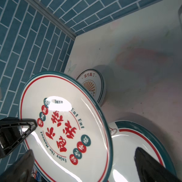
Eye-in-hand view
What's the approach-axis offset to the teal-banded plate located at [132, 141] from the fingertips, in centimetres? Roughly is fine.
13 centimetres

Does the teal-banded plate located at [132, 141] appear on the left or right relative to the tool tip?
right

